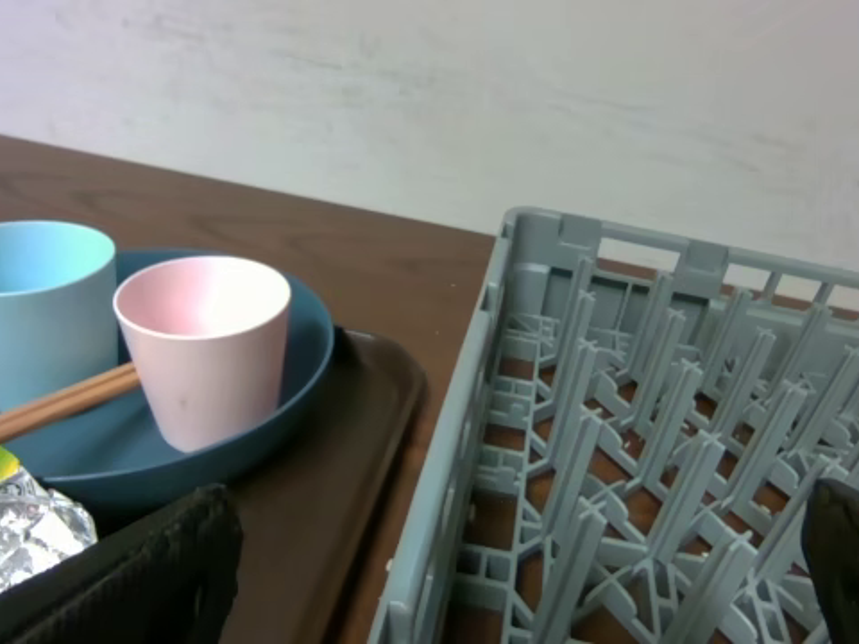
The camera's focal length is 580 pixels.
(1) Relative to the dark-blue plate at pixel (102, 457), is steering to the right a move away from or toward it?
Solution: away from
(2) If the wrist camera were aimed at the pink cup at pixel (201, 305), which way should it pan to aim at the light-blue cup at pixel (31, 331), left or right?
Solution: left
